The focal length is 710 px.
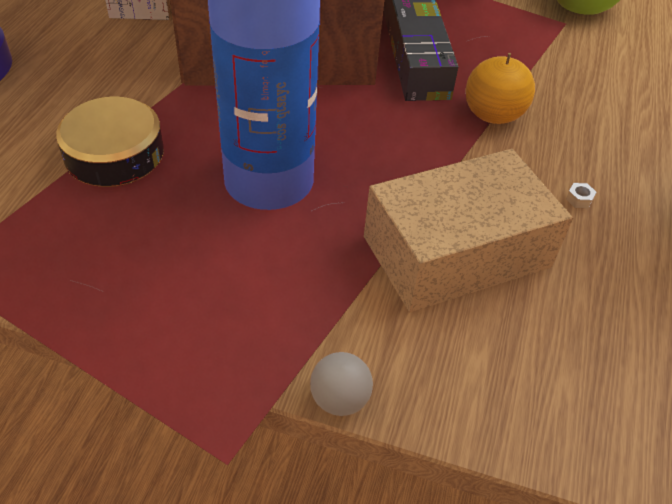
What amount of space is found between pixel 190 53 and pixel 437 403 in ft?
1.301

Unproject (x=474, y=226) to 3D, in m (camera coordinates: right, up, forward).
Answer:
(0.096, 0.018, 0.500)

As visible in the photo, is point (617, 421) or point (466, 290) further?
point (466, 290)

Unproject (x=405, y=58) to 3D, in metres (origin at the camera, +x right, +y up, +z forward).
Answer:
(0.065, 0.182, 0.674)

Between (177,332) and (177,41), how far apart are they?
0.299 m

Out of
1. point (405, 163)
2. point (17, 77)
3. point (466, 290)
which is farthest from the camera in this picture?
point (17, 77)

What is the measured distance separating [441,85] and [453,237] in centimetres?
23.4

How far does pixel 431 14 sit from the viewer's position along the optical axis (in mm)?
716

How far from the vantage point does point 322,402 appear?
44.1cm

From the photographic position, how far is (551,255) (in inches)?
21.20

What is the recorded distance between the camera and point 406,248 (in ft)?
1.608

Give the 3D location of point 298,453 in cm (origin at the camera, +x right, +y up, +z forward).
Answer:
(-6.7, -35.8, 126.5)

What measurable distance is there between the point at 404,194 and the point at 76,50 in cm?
40.7

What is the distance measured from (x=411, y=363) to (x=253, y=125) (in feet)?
0.666

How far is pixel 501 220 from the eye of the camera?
505 mm

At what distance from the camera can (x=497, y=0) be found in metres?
0.817

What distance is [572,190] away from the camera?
1.962ft

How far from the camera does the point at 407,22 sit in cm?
70.5

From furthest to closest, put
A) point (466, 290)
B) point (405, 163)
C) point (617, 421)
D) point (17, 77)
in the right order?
point (17, 77), point (405, 163), point (466, 290), point (617, 421)

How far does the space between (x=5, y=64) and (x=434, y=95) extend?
414 mm

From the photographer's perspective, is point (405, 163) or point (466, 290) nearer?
point (466, 290)

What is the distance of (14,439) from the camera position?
125.1cm
